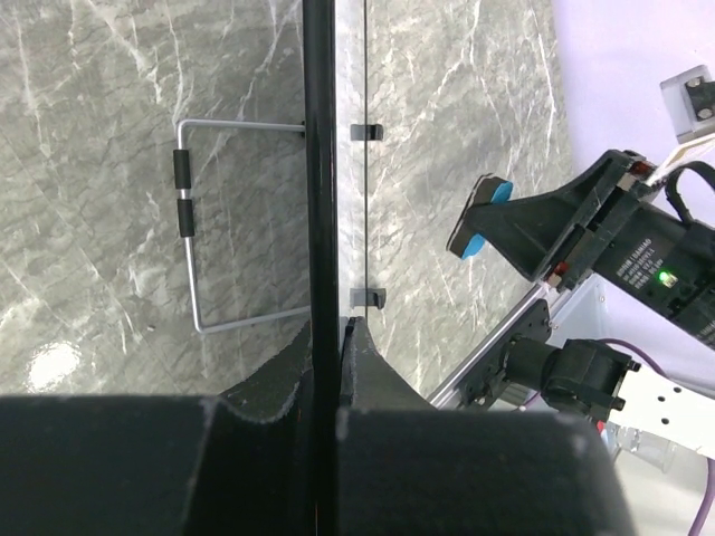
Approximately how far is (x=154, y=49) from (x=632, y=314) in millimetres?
814

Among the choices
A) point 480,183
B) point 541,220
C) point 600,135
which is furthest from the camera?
point 600,135

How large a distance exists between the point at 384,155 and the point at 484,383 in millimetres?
327

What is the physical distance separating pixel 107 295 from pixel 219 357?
9.5cm

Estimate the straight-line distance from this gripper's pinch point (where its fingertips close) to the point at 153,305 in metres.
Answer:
0.205

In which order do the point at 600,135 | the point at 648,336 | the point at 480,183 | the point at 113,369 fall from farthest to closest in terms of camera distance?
the point at 648,336 > the point at 600,135 > the point at 480,183 > the point at 113,369

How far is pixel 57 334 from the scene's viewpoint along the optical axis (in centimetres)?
27.0

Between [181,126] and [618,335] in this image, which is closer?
[181,126]

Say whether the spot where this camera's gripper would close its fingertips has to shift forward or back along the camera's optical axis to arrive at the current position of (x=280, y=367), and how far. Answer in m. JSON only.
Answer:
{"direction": "back", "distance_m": 0.055}

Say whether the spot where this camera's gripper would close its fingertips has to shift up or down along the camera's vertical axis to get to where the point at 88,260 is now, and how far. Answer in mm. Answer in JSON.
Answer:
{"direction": "up", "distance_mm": 24}

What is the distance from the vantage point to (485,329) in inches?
22.13

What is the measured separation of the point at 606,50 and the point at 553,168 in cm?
16.2

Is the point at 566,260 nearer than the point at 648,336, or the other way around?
the point at 566,260

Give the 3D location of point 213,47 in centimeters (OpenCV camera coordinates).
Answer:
(-9.9, -15.5, 30.1)

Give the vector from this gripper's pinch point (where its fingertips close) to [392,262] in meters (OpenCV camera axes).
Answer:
(0.043, -0.026, 0.291)

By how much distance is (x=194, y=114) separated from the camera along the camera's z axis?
30.1 centimetres

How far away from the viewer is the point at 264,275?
0.353 meters

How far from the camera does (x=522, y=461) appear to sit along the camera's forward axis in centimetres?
3.0

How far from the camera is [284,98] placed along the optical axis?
340mm

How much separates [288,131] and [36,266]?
196mm

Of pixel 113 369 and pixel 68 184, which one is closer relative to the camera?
pixel 68 184

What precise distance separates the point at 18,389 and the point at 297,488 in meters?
0.281

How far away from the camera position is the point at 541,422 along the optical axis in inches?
1.26

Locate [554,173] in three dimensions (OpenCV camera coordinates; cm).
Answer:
(27.9, -13.7, 61.0)

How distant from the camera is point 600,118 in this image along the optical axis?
0.621 m

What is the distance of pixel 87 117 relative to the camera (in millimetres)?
262

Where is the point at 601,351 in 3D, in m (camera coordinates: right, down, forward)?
(0.276, 0.090, 0.487)
